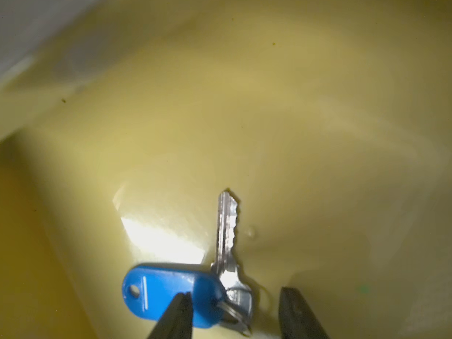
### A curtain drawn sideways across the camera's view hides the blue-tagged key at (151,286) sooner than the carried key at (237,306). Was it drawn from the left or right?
left

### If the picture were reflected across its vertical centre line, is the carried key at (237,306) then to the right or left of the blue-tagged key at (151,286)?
left

